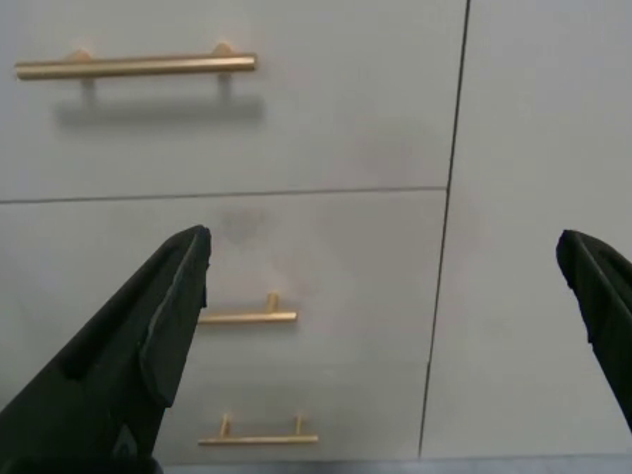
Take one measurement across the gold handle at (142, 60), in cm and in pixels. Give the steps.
Real size: about 13.9 cm
Edge pixels: (14, 66), (255, 56)
Size in pixels = sqrt((255 - 14)^2 + (66 - 56)^2) = 241 px
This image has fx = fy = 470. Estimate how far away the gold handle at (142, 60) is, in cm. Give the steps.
Depth = focal length * real size / size in pixels = 470 * 13.9 / 241 = 27.1 cm
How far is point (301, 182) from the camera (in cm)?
35.6
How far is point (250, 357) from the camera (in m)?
0.495
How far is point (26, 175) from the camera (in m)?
0.338
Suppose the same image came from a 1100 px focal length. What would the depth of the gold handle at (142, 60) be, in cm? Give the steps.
Depth = focal length * real size / size in pixels = 1100 * 13.9 / 241 = 63.4 cm
